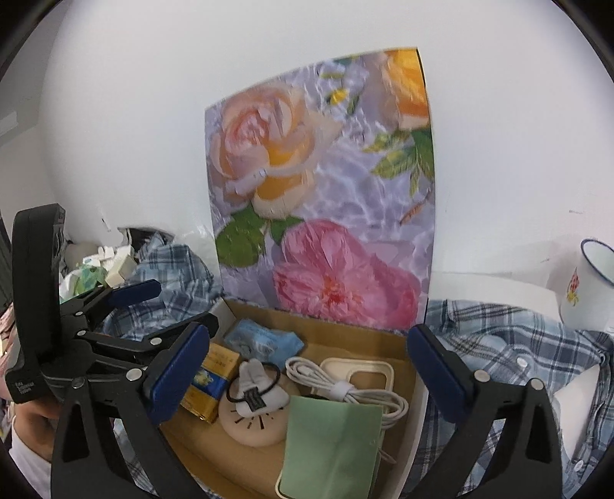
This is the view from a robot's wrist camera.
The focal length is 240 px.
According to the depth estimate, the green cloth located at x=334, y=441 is 0.122m from the camera.
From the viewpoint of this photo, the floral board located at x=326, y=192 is 0.233m away.
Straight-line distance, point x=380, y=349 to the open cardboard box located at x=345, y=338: 0.035m.
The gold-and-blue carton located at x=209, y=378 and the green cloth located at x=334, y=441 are 0.146m apart.
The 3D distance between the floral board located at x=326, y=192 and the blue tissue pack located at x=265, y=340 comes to 0.162m.
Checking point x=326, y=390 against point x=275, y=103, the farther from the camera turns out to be point x=275, y=103.
